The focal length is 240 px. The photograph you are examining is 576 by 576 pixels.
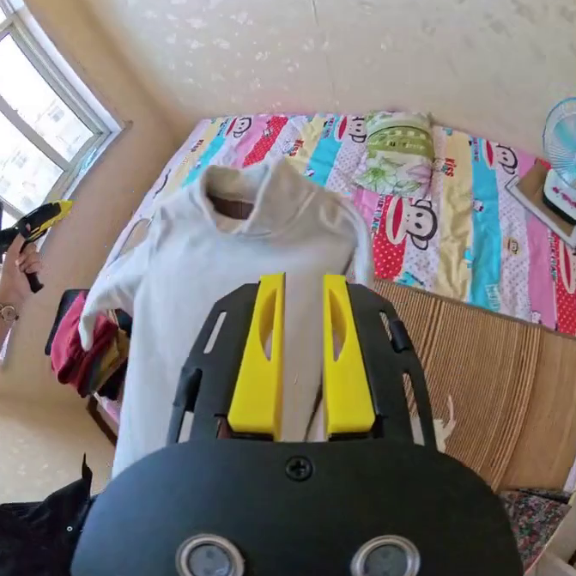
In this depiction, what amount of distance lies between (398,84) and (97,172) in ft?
6.162

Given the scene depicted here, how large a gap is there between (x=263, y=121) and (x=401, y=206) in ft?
3.186

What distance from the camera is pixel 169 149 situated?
64.82 inches

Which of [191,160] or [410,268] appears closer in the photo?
[410,268]

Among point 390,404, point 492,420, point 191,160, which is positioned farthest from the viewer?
point 191,160

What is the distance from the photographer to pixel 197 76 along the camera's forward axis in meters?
1.055

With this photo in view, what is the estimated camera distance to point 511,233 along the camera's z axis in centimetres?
62.4

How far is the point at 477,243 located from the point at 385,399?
880mm

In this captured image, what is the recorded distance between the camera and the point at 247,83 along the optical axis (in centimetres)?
103.6

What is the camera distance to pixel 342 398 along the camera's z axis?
0.216ft

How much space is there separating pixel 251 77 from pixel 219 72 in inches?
8.36

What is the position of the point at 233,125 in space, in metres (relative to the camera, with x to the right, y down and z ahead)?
(-0.352, -1.010, 1.285)

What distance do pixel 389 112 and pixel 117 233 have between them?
1904 millimetres

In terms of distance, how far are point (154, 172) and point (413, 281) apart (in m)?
1.944

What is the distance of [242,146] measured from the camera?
1.175 m

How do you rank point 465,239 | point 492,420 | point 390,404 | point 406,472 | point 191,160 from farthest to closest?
point 191,160
point 465,239
point 492,420
point 390,404
point 406,472

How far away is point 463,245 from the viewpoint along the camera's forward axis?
673 millimetres

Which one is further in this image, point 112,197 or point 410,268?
point 112,197

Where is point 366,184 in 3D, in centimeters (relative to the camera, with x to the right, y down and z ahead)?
(31.3, -40.9, 87.3)

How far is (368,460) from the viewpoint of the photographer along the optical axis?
0.149 ft

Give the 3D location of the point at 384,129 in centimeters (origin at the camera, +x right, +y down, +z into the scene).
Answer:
(41.5, -69.1, 86.1)

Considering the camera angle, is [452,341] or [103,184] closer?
[452,341]

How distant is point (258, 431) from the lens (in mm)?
60
